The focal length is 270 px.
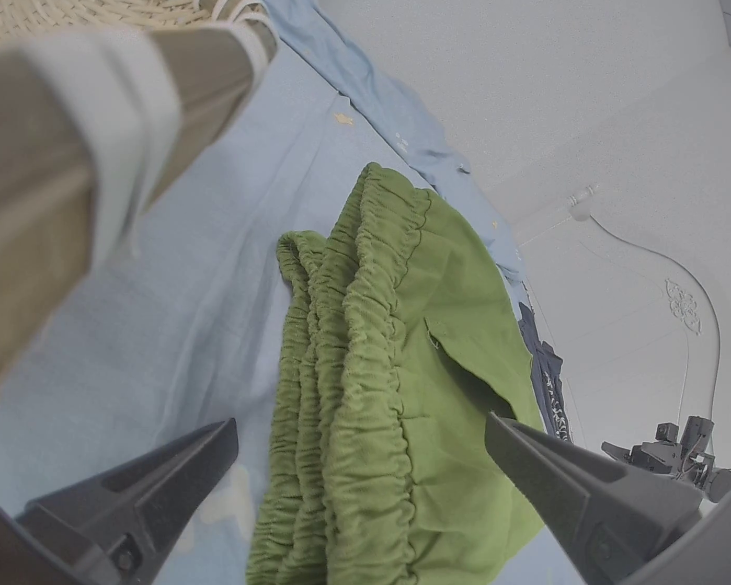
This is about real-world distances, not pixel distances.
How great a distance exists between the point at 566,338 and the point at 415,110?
37.57 inches

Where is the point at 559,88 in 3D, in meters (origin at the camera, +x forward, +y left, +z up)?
(1.097, -1.108, 1.155)

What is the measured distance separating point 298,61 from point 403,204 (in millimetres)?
382

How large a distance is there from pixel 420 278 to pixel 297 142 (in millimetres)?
162

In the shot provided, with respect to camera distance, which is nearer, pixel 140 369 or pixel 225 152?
pixel 140 369

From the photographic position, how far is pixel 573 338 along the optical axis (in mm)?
872

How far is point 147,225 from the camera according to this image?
0.278 feet

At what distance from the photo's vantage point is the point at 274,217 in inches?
5.64

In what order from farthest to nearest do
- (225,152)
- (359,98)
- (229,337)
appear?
(359,98) > (225,152) > (229,337)

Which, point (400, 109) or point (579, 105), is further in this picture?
point (579, 105)

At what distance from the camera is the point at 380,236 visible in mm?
102

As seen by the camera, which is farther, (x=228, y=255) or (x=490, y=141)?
(x=490, y=141)

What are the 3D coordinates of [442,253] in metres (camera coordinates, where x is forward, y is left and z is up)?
(0.127, -0.037, 0.019)

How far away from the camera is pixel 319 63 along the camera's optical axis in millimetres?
357

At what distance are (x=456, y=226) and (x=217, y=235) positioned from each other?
118 mm

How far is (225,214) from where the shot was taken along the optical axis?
0.386 feet

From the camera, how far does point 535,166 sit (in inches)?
56.68

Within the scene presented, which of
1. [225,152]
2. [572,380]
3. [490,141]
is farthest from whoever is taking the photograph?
[490,141]

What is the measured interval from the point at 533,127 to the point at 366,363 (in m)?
1.875

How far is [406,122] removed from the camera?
461mm

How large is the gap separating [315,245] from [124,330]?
0.286 ft

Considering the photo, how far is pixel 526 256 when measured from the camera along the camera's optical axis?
1177 mm

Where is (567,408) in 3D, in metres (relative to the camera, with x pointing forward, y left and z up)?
(0.777, -0.712, -0.408)
